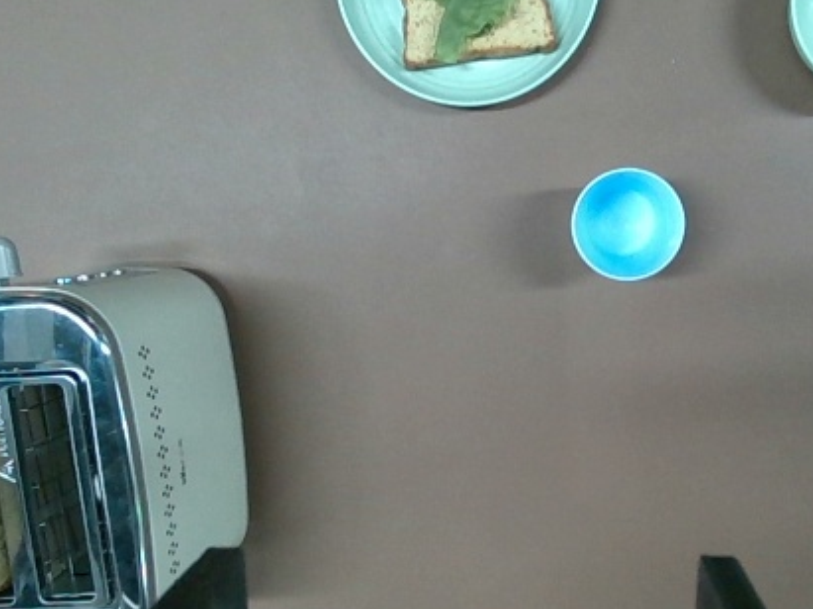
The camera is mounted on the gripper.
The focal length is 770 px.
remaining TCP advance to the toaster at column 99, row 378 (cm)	29.3
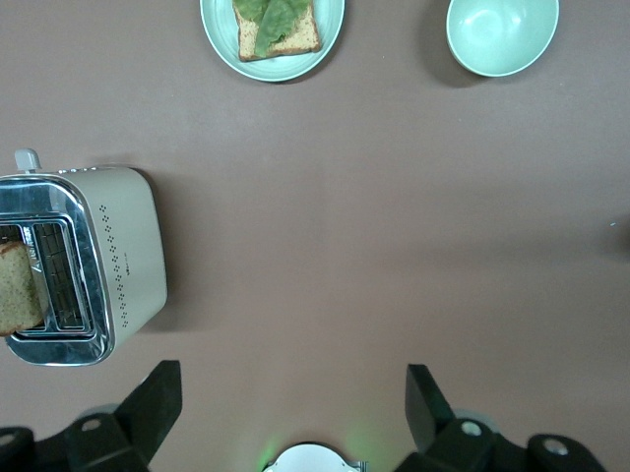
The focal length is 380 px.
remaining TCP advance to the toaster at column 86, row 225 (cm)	29.2
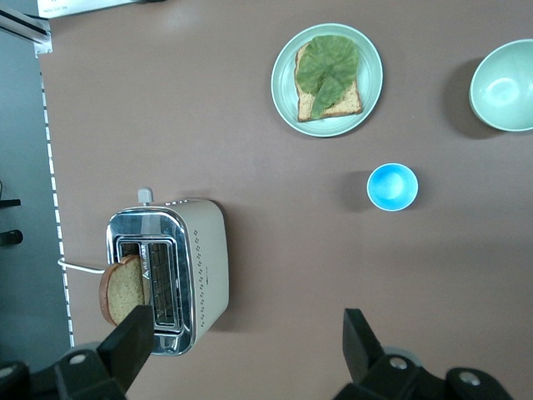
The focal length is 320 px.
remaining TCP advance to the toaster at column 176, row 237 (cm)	34.5
